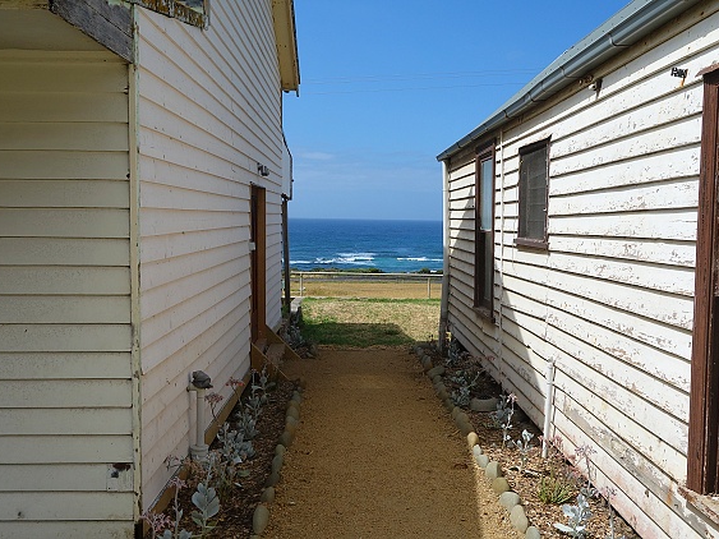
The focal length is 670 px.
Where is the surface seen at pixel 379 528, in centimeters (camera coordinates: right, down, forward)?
(14, 171, 445)

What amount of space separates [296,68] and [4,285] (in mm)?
8897

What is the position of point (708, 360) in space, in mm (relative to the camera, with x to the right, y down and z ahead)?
(1655, 434, 3153)

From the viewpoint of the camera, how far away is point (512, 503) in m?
4.53

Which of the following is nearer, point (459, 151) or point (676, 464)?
point (676, 464)

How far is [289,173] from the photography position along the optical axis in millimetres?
13504

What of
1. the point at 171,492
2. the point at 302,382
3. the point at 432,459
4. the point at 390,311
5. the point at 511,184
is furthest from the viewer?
the point at 390,311

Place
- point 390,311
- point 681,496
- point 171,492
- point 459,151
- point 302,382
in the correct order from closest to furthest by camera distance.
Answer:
point 681,496 < point 171,492 < point 302,382 < point 459,151 < point 390,311

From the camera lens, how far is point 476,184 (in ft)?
28.7

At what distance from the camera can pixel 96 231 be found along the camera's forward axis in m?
3.67

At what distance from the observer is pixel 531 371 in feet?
20.4

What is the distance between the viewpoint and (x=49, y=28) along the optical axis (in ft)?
10.00

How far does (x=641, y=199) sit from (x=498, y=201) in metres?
3.62

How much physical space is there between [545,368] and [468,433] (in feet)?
3.38

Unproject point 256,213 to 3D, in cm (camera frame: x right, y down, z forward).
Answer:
(-143, -77, 937)

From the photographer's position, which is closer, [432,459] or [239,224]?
[432,459]

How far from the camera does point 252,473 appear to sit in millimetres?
5389

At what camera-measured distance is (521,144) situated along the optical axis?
21.9 feet

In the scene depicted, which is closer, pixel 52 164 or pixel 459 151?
pixel 52 164

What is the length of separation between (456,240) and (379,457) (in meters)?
5.04

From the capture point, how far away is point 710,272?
3152 millimetres

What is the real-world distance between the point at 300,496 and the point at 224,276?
243 centimetres

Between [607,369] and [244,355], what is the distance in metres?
4.39
